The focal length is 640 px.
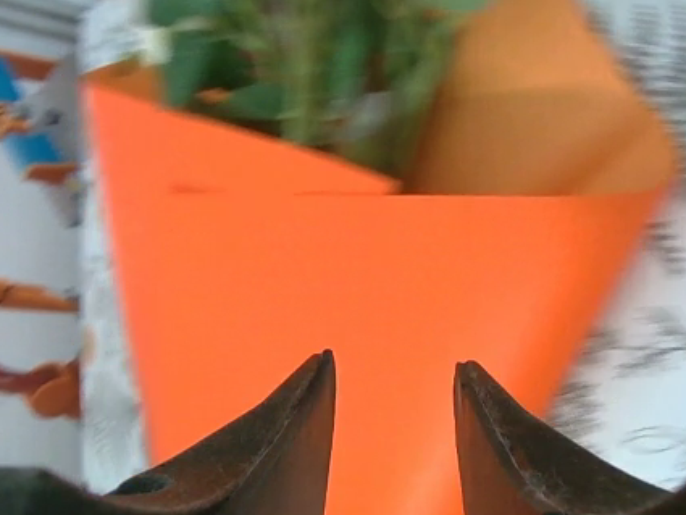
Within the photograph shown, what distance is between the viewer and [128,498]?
7.0 centimetres

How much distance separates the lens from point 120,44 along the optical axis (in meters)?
0.590

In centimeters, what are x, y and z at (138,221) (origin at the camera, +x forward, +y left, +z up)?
(35.1, 10.9, 1.9)

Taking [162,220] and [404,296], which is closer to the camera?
[404,296]

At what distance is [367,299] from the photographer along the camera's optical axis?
0.244 metres

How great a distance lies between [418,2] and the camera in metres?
0.237

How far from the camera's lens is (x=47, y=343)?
0.719 m

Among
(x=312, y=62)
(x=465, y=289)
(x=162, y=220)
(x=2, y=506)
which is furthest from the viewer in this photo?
(x=162, y=220)

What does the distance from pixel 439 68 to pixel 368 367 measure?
0.412 ft

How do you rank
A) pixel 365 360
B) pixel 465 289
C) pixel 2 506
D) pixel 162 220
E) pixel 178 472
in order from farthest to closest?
pixel 162 220
pixel 365 360
pixel 465 289
pixel 178 472
pixel 2 506

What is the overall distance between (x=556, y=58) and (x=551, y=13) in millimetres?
18

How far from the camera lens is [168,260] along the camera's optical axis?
1.074 ft

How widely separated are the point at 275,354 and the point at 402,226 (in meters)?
0.090

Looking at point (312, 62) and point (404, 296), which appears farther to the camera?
point (312, 62)

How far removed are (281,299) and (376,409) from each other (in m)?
0.065

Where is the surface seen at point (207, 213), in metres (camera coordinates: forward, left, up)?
(0.307, 0.063, 0.020)

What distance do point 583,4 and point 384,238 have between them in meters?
0.112

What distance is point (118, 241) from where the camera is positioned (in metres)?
0.369

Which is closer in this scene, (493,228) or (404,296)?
(493,228)

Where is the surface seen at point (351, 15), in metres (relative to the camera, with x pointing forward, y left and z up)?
(0.256, -0.004, 0.095)

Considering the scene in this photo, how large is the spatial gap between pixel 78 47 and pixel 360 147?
0.576 m

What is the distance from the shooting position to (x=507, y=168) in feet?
0.814

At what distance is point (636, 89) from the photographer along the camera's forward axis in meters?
0.212
